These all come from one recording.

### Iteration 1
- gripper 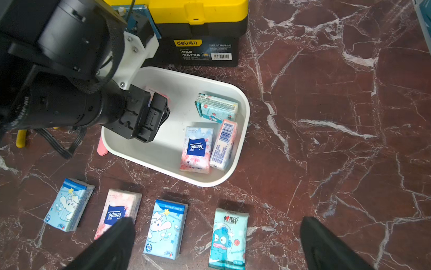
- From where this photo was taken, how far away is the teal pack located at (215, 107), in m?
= 0.305
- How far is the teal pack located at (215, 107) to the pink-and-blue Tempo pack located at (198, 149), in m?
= 0.075

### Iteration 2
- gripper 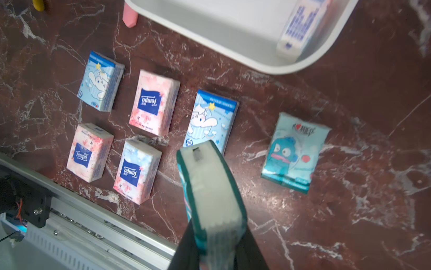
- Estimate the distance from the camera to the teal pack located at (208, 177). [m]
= 0.085
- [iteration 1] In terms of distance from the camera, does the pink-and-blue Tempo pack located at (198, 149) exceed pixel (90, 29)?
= Yes
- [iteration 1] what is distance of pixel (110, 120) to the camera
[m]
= 0.225
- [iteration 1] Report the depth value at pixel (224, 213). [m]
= 0.284
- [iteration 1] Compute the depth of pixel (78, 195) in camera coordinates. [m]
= 0.324
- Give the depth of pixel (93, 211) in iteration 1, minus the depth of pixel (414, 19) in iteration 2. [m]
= 0.166
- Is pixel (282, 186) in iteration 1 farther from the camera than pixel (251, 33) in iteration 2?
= Yes
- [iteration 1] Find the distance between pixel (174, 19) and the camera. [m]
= 0.265
